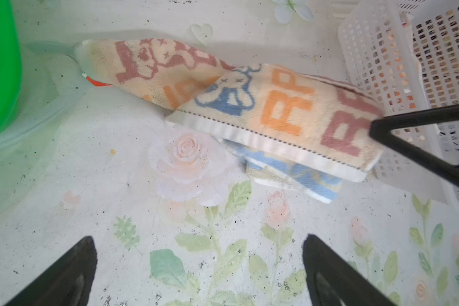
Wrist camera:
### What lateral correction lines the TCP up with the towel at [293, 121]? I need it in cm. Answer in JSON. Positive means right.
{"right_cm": 9.1}

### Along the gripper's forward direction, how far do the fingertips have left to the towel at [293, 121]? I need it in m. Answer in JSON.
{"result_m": 0.123}

